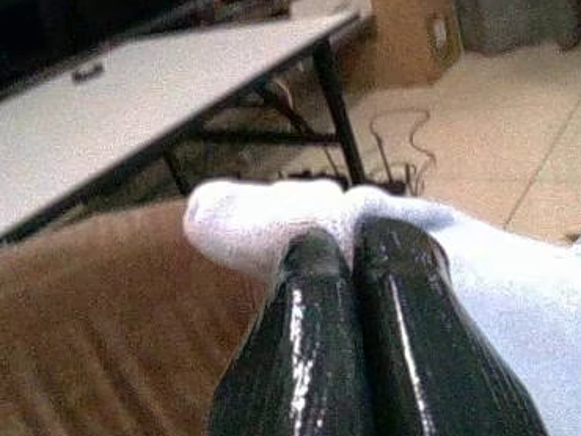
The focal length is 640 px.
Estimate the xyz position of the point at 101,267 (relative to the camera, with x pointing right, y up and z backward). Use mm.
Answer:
(-166, -43, -566)

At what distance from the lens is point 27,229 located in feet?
2.257

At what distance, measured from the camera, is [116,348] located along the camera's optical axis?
543 mm

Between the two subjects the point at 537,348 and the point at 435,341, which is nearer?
the point at 435,341

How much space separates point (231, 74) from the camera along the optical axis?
965 millimetres

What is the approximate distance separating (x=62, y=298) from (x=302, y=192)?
19.14 inches

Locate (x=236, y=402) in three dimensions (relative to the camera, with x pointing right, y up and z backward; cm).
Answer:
(-0.6, -1.9, -6.6)

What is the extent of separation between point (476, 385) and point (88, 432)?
20.57 inches

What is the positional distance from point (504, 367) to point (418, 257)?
0.019m

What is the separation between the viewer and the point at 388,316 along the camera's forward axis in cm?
7.2

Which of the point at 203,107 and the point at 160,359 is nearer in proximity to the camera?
the point at 160,359

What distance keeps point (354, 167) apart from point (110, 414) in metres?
0.766

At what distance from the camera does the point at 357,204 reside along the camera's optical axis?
10.5 cm

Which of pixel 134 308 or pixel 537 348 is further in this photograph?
pixel 134 308

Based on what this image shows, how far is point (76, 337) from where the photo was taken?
54.1 cm

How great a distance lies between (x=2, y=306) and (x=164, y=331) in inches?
5.42

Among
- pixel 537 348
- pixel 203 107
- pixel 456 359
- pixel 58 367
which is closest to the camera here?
pixel 456 359

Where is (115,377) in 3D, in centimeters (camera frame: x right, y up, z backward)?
(-14.5, -13.2, -53.9)

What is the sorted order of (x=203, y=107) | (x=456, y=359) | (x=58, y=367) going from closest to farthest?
(x=456, y=359), (x=58, y=367), (x=203, y=107)

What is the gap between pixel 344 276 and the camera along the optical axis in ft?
0.265

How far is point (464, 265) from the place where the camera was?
0.371ft

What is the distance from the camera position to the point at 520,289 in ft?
0.358

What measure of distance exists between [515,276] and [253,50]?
99.3 centimetres
